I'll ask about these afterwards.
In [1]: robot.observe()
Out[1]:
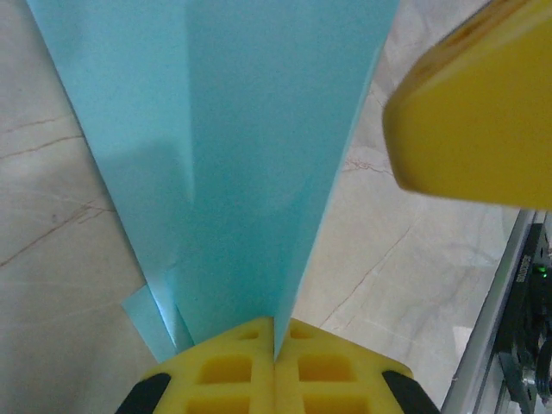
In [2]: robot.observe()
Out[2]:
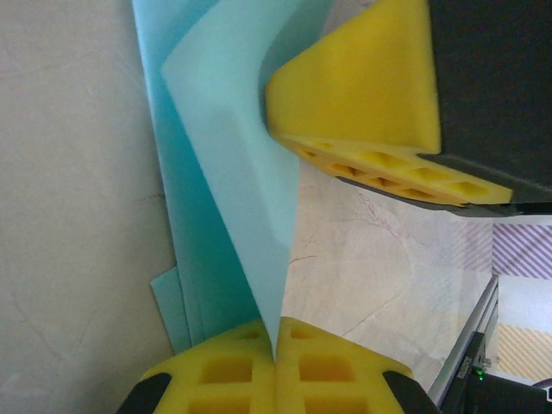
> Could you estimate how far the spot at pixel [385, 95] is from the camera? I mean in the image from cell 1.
17 cm
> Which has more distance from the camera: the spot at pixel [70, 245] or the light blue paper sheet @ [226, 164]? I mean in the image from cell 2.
the light blue paper sheet @ [226, 164]
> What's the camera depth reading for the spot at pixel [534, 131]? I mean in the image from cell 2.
7 cm
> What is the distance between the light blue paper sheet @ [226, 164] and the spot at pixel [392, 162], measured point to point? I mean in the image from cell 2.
4 cm
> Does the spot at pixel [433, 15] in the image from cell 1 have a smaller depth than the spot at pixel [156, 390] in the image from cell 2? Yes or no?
no
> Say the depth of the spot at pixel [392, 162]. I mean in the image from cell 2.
8 cm
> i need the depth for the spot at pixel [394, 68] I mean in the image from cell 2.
7 cm
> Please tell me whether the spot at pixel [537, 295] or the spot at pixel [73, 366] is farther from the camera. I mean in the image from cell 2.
the spot at pixel [537, 295]
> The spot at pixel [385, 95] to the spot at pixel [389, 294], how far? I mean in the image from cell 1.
10 cm
